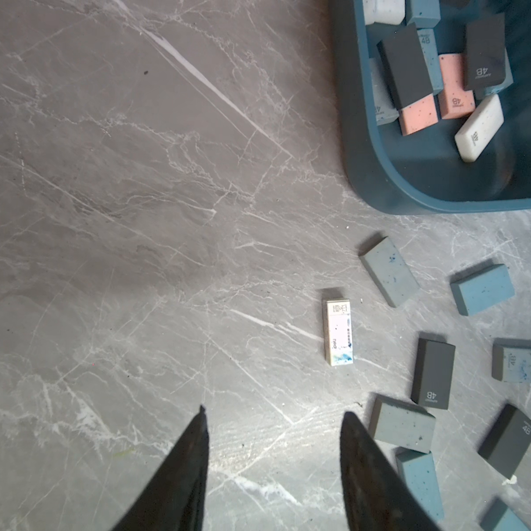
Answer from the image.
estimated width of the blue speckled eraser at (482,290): 2.7 cm
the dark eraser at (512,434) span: 4.5 cm
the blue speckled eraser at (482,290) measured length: 4.8 cm
